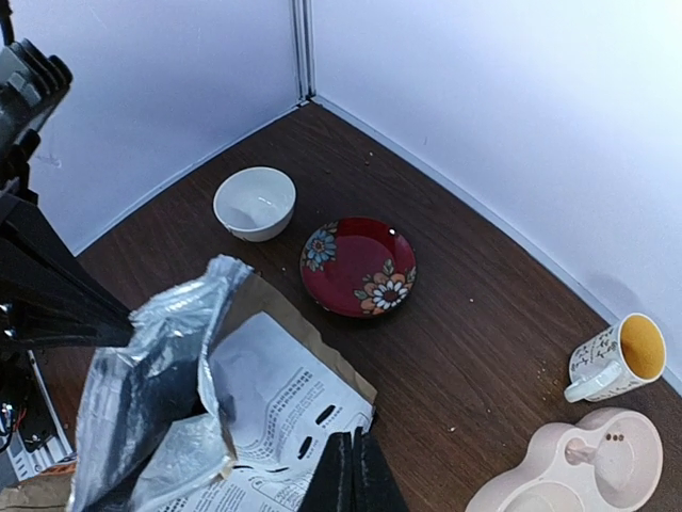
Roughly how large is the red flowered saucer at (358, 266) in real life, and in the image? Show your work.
Actual size ≈ 15.6 cm
Edge pixels: (301, 267), (416, 267)
Apparent size = 416 − 301 = 115 px
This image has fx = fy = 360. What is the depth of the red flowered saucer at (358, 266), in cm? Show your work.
Depth = focal length × actual size / apparent size = 360 × 15.6 / 115 = 48.8 cm
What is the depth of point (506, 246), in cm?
53.0
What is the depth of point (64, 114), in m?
0.40
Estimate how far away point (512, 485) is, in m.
0.32
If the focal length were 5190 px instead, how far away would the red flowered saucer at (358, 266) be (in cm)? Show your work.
Depth = focal length × actual size / apparent size = 5190 × 15.6 / 115 = 704.0 cm
